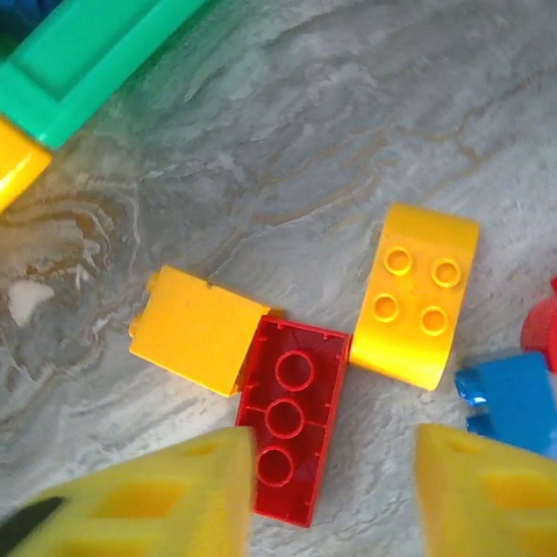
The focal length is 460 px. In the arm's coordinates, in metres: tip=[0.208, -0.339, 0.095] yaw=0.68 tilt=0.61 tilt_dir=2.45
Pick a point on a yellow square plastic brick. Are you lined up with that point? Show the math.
Yellow square plastic brick: at (423, 261)
Going straight down, the gripper lands at: (360, 405)
Gap right in the picture ≈ 0.023 m
Gap up in the picture ≈ 0.049 m
Picture right, in the arm's axes = (cos(yaw), sin(yaw)) = (cos(0.68), sin(0.68)) = (0.778, 0.629)
Picture up, in the arm's axes = (-sin(yaw), cos(yaw)) = (-0.629, 0.778)
Move = gap right · picture right + gap up · picture up = 0.023 · (0.778, 0.629) + 0.049 · (-0.629, 0.778) = (-0.013, 0.053) m
Goal = tip + move = (0.208, -0.339) + (-0.013, 0.053) = (0.195, -0.286) m
Length of the move = √((-0.013)² + 0.053²) = 0.055 m
Lined up (within 0.02 m)? 0.055 ≥ 0.02, so no
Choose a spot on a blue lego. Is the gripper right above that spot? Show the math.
Blue lego: at (508, 393)
Going straight down, the gripper lands at: (360, 405)
Gap right in the picture ≈ 0.048 m
Gap up in the picture ≈ 0.006 m
Picture right, in the arm's axes = (cos(yaw), sin(yaw)) = (cos(0.68), sin(0.68)) = (0.778, 0.629)
Picture up, in the arm's axes = (-sin(yaw), cos(yaw)) = (-0.629, 0.778)
Move = gap right · picture right + gap up · picture up = 0.048 · (0.778, 0.629) + 0.006 · (-0.629, 0.778) = (0.034, 0.035) m
Goal = tip + move = (0.208, -0.339) + (0.034, 0.035) = (0.242, -0.304) m
Length of the move = √(0.034² + 0.035²) = 0.049 m
Lined up (within 0.02 m)? 0.049 ≥ 0.02, so no
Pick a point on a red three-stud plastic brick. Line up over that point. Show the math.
Red three-stud plastic brick: at (297, 362)
Going straight down, the gripper lands at: (360, 405)
Gap right in the picture ≈ -0.020 m
Gap up in the picture ≈ 0.016 m
Picture right, in the arm's axes = (cos(yaw), sin(yaw)) = (cos(0.68), sin(0.68)) = (0.778, 0.629)
Picture up, in the arm's axes = (-sin(yaw), cos(yaw)) = (-0.629, 0.778)
Move = gap right · picture right + gap up · picture up = -0.020 · (0.778, 0.629) + 0.016 · (-0.629, 0.778) = (-0.026, 0.000) m
Goal = tip + move = (0.208, -0.339) + (-0.026, 0.000) = (0.182, -0.339) m
Length of the move = √((-0.026)² + 0.000²) = 0.026 m
Already lined up (within 0.02 m)? 0.026 ≥ 0.02, so no
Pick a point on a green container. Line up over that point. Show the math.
Green container: at (48, 80)
Going straight down, the gripper lands at: (360, 405)
Gap right in the picture ≈ -0.103 m
Gap up in the picture ≈ 0.113 m
Picture right, in the arm's axes = (cos(yaw), sin(yaw)) = (cos(0.68), sin(0.68)) = (0.778, 0.629)
Picture up, in the arm's axes = (-sin(yaw), cos(yaw)) = (-0.629, 0.778)
Move = gap right · picture right + gap up · picture up = -0.103 · (0.778, 0.629) + 0.113 · (-0.629, 0.778) = (-0.151, 0.023) m
Goal = tip + move = (0.208, -0.339) + (-0.151, 0.023) = (0.057, -0.316) m
Length of the move = √((-0.151)² + 0.023²) = 0.153 m
Already lined up (within 0.02 m)? 0.153 ≥ 0.02, so no
